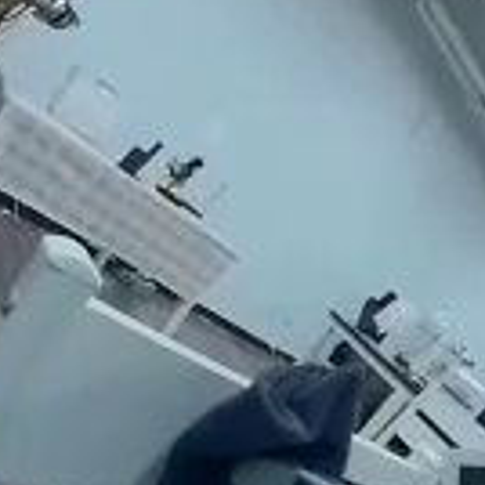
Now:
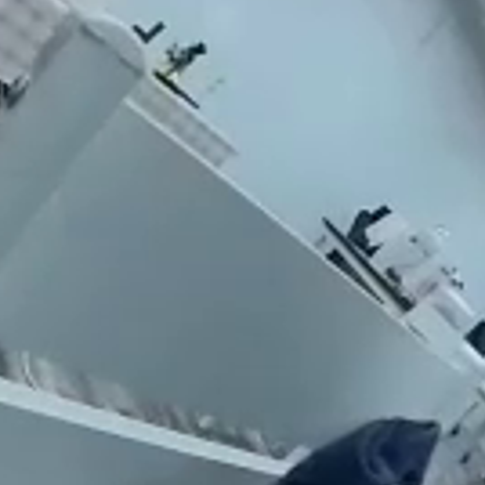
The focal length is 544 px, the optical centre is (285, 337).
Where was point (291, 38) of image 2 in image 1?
[287, 141]
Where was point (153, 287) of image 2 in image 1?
[129, 433]
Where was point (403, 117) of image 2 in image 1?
[401, 206]
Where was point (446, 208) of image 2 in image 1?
[452, 289]
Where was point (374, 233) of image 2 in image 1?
[382, 320]
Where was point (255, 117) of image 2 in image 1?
[260, 223]
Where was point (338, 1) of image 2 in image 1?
[328, 102]
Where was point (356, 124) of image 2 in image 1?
[356, 217]
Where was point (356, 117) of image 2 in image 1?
[356, 210]
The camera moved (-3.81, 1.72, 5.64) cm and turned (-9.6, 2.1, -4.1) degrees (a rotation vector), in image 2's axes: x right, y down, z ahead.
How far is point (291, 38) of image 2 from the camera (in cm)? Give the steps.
Same point in image 1: (287, 141)
Lens distortion: too large to triangulate
Depth by eye ≈ 343.1 cm
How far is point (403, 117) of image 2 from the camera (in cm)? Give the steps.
Same point in image 1: (401, 206)
Lens distortion: too large to triangulate
Depth by eye ≈ 432.7 cm
